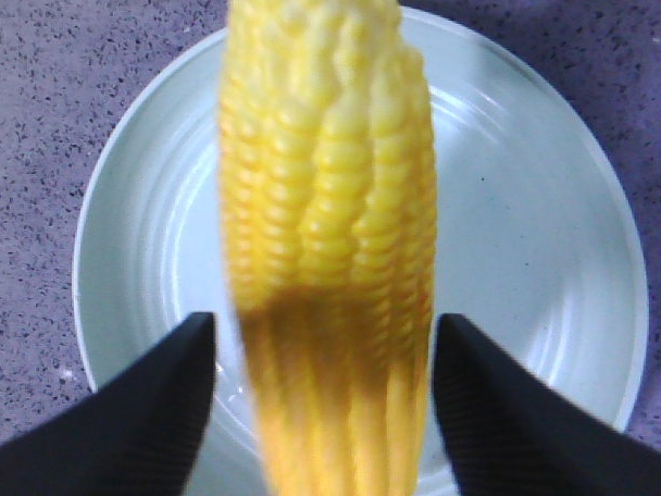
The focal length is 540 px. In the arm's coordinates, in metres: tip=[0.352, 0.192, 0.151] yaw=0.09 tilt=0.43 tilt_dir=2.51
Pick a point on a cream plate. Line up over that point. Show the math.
Cream plate: at (539, 256)
Spot straight below the gripper: (328, 351)
Error right in the image ≈ 0.048 m
Error up in the image ≈ 0.016 m
Image right, in the arm's axes = (cos(yaw), sin(yaw)) = (cos(0.09), sin(0.09)) = (0.996, 0.090)
Image up, in the arm's axes = (-sin(yaw), cos(yaw)) = (-0.090, 0.996)
Move = error right × image right + error up × image up = 0.048 × (0.996, 0.090) + 0.016 × (-0.090, 0.996) = (0.046, 0.020) m
New position = tip + move = (0.352, 0.192) + (0.046, 0.020) = (0.398, 0.212) m
Distance to move = √(0.046² + 0.020²) = 0.050 m
Already lined up (within 0.02 m)? 0.050 ≥ 0.02, so no
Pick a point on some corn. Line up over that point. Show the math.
Corn: at (326, 156)
Spot straight below the gripper: (328, 351)
Error right in the image ≈ 0.007 m
Error up in the image ≈ 0.044 m
Image right, in the arm's axes = (cos(yaw), sin(yaw)) = (cos(0.09), sin(0.09)) = (0.996, 0.090)
Image up, in the arm's axes = (-sin(yaw), cos(yaw)) = (-0.090, 0.996)
Move = error right × image right + error up × image up = 0.007 × (0.996, 0.090) + 0.044 × (-0.090, 0.996) = (0.003, 0.044) m
New position = tip + move = (0.352, 0.192) + (0.003, 0.044) = (0.355, 0.236) m
Distance to move = √(0.003² + 0.044²) = 0.044 m
Already lined up (within 0.02 m)? 0.044 ≥ 0.02, so no
